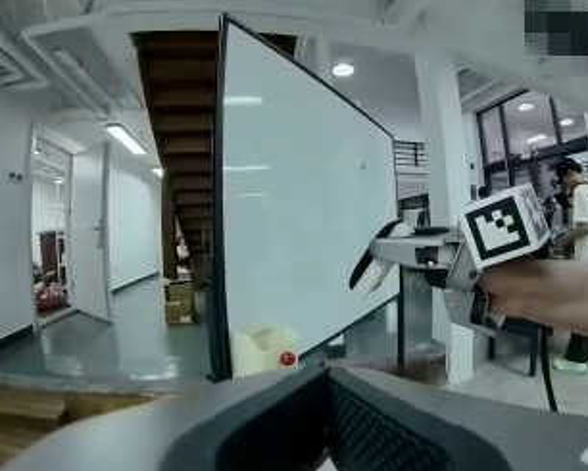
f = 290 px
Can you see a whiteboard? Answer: yep
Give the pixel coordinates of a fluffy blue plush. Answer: No fluffy blue plush in view, so I can't say.
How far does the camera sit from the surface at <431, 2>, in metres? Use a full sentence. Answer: The range from the camera to the surface at <431, 2> is 1.72 metres.
